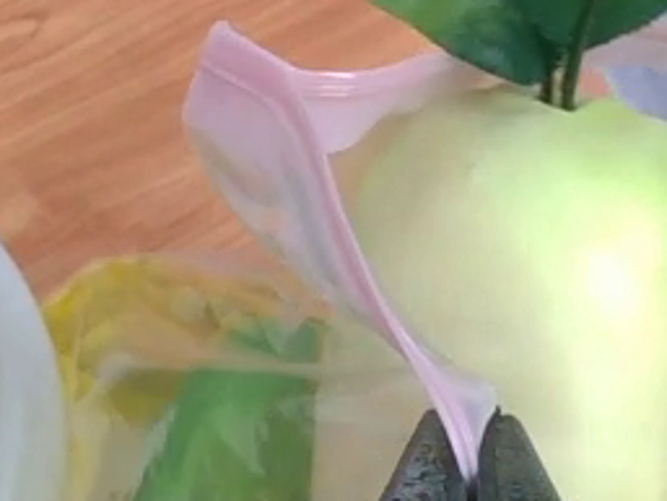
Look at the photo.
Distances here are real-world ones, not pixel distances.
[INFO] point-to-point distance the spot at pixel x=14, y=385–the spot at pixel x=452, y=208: 15.9 centimetres.
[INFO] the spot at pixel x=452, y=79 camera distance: 16.6 centimetres.
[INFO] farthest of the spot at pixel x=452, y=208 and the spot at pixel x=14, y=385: The spot at pixel x=14, y=385.
